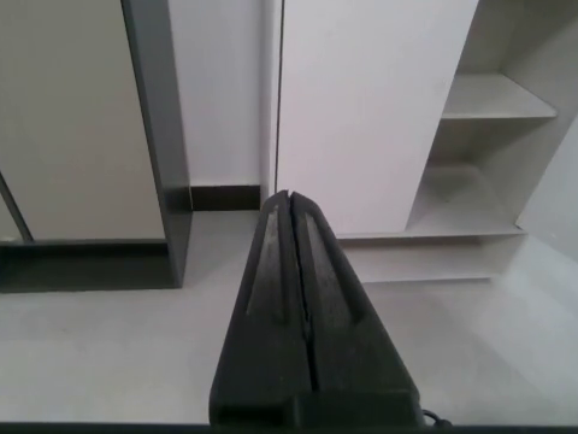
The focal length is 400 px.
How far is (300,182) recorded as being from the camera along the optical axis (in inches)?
24.17

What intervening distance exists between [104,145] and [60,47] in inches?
5.25

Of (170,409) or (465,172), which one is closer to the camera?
(170,409)

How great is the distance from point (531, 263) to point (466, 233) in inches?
8.21

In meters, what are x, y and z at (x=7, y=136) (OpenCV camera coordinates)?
(-0.385, -0.110, 0.507)

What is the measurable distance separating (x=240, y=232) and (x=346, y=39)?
503 millimetres

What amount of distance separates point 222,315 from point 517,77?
687 millimetres

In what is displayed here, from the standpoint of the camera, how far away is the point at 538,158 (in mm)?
684

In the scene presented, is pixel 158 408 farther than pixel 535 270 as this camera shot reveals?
No

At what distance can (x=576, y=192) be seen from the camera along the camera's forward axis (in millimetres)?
632

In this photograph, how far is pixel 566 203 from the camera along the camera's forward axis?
648 millimetres

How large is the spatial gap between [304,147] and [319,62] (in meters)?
0.122

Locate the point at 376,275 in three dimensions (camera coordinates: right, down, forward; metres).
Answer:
(0.168, 0.115, 0.781)

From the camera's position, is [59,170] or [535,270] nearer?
[59,170]

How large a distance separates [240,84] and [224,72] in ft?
0.124

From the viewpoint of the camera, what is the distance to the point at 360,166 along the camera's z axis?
0.609 m

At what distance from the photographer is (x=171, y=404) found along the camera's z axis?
0.574 m

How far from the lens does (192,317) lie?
697mm

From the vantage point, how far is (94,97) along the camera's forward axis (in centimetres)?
49.1

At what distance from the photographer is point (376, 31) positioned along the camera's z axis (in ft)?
1.596

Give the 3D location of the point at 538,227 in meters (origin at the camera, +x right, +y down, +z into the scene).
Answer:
(0.424, 0.018, 0.701)
